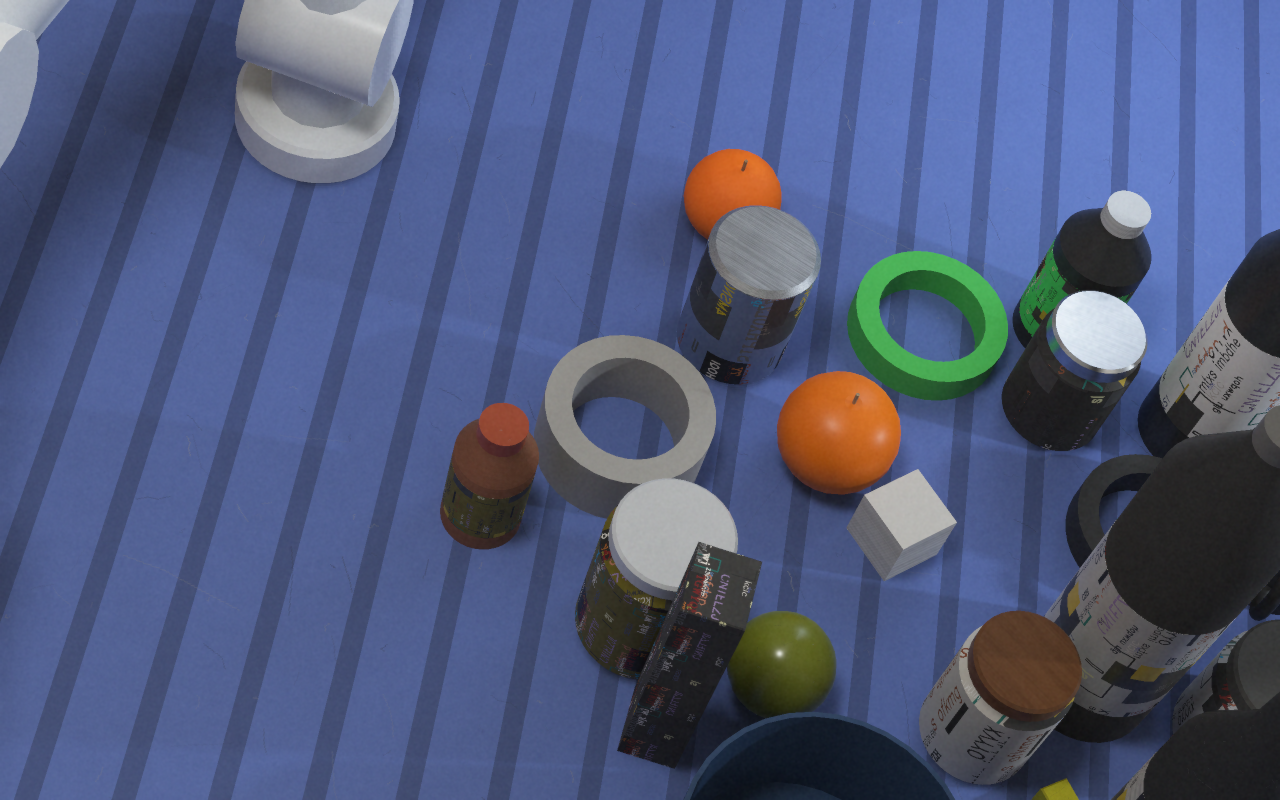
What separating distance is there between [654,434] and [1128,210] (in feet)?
1.126

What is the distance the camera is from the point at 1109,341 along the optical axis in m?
1.454

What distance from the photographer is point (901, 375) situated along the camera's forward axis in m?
1.512

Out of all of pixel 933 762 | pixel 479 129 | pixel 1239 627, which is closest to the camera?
pixel 933 762

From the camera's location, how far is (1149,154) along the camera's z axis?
1.688m

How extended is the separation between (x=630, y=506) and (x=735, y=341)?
0.199 m

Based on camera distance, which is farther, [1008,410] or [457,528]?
[1008,410]

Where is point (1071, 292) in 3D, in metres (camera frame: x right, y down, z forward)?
(0.289, -0.072, 1.501)

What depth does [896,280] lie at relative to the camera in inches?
61.24

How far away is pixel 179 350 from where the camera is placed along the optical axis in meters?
1.438

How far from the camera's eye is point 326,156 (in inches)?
59.13

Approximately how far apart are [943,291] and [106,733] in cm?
65.0

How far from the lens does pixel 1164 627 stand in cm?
128.0

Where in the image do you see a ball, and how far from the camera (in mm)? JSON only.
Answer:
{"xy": [782, 665], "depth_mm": 1327}

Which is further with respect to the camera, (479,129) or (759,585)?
(479,129)

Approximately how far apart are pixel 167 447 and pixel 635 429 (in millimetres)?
301

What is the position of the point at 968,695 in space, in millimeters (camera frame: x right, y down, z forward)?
(193, 173, 1312)

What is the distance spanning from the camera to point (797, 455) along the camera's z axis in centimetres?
143.0
